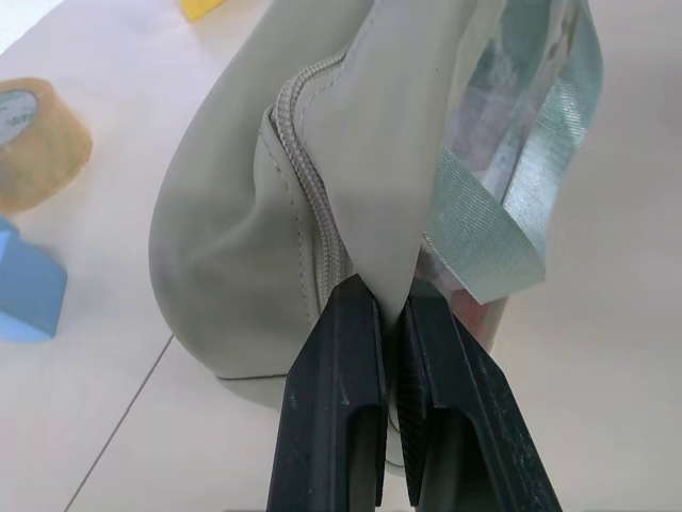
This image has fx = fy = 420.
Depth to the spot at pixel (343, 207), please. 82 millimetres
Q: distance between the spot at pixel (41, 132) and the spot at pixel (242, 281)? 312 millimetres
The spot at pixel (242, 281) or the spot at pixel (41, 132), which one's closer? The spot at pixel (242, 281)
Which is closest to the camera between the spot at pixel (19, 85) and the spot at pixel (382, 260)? The spot at pixel (382, 260)
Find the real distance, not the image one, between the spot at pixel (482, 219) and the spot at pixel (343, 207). 48 millimetres
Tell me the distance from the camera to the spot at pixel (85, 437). 229 millimetres
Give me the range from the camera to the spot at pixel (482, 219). 112 millimetres
